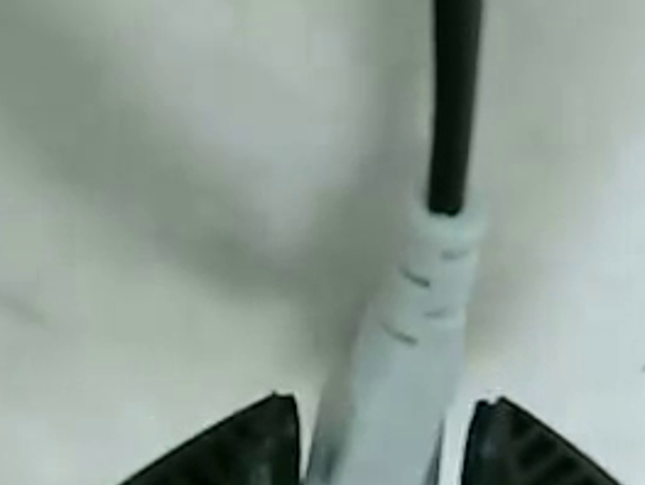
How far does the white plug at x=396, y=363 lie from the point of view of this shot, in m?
0.115 metres

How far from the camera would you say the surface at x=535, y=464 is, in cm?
11.3 centimetres

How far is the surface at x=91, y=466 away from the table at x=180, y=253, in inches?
2.0 inches

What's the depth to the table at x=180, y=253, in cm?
12.4 centimetres

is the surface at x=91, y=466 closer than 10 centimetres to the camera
no

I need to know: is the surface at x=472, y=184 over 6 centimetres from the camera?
yes

